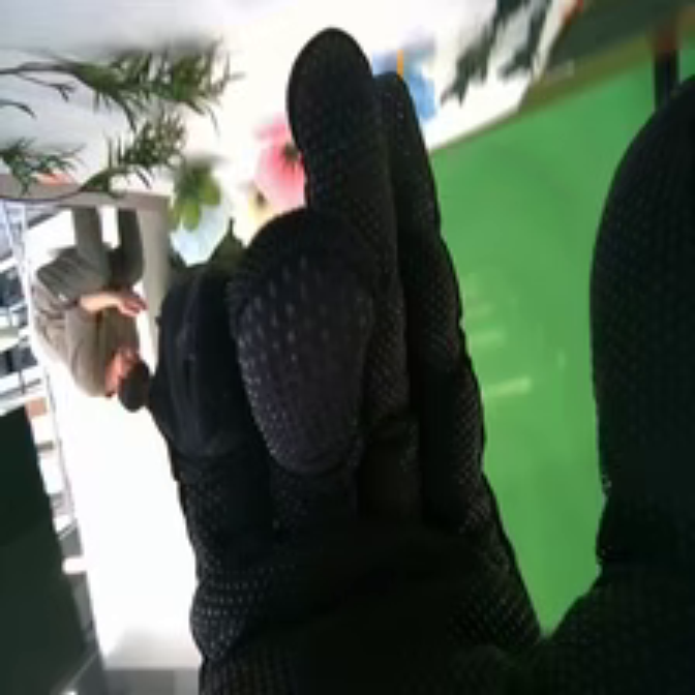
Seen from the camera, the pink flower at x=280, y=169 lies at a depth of 23.7 cm.
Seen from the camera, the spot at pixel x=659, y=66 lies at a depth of 41.7 cm.
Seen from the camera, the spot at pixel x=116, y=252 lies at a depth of 209.2 cm.
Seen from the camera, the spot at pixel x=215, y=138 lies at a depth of 22.4 cm.
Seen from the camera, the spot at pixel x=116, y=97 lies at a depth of 14.5 cm.
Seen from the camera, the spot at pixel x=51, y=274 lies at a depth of 195.1 cm.
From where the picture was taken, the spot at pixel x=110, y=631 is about 286.2 cm away.
